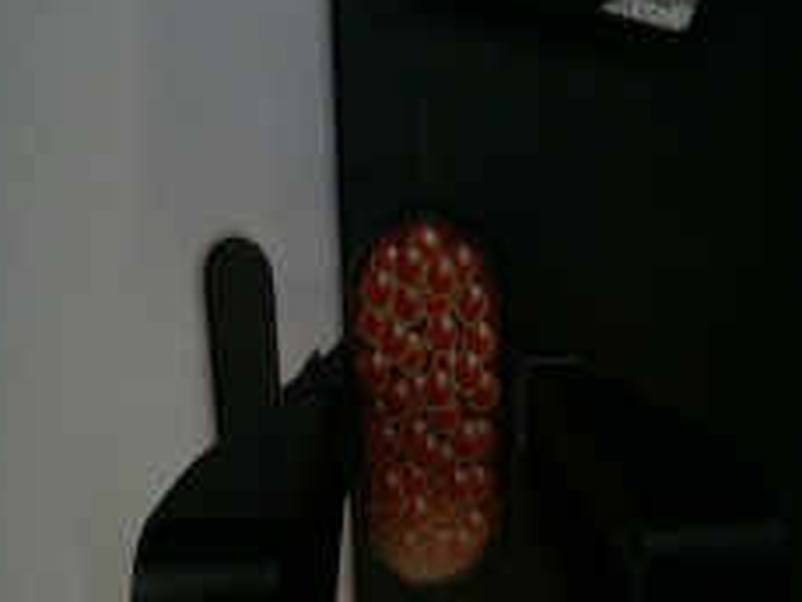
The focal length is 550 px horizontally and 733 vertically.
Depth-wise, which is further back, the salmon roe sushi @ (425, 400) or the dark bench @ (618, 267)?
the dark bench

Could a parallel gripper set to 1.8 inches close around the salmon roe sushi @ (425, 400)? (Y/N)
Y

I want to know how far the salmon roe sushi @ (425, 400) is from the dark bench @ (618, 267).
82 millimeters

